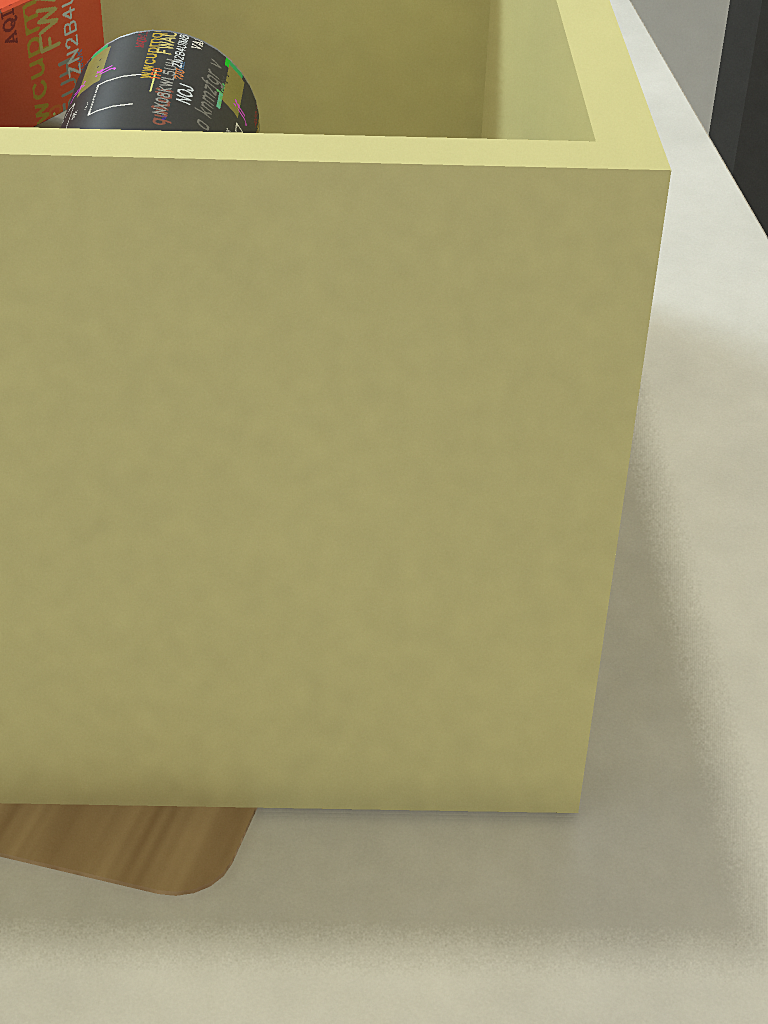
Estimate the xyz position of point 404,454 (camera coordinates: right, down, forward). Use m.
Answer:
(0.004, -0.012, 0.322)

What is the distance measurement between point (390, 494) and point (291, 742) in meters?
0.076

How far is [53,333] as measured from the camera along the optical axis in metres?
0.305

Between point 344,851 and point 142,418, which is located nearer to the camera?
point 142,418

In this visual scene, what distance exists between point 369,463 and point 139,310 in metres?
0.057

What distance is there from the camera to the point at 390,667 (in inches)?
14.03

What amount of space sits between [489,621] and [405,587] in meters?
0.021

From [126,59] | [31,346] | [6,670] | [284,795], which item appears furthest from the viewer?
[126,59]

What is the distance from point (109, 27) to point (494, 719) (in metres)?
0.320

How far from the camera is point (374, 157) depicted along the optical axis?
28.6 centimetres

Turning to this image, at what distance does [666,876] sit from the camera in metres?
0.371

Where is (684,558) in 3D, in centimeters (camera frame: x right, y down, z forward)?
(9.1, 1.4, 47.2)

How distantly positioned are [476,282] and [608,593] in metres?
0.083

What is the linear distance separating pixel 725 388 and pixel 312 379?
277mm

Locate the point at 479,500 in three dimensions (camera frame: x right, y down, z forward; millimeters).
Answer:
(20, -2, 329)

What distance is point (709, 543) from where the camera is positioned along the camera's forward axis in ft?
1.569

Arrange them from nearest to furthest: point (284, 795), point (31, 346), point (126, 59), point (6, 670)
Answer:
point (31, 346), point (6, 670), point (284, 795), point (126, 59)

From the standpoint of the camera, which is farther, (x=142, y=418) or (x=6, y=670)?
(x=6, y=670)

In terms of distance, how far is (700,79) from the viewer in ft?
9.923

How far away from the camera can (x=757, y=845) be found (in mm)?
380

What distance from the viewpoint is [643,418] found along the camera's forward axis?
1.755 feet

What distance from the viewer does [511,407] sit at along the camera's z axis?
315 millimetres
